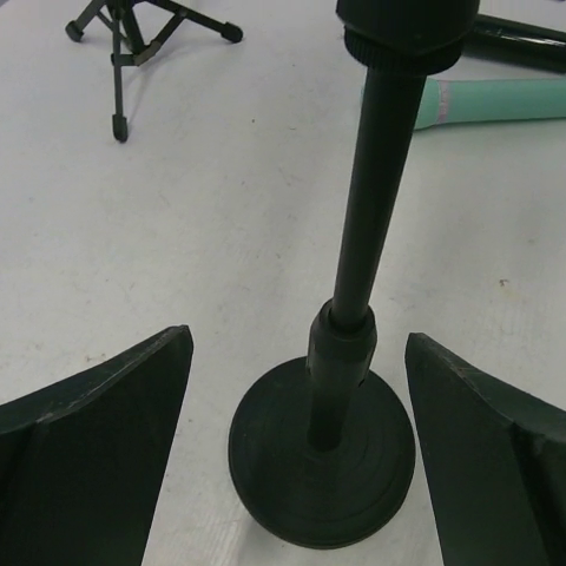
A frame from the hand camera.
Question: Panning which way, right or left, would be sensible if you want the teal microphone centred in the shot?
Answer: Right.

Question: If the teal microphone slid a bit leftward in the camera's view, would the room between it and the gripper become smaller or larger?
Answer: Smaller.

Question: Swinging the camera to the left, is the tripod stand at (131,30) lost from view later or earlier than the middle of the current shot?
Answer: Later.

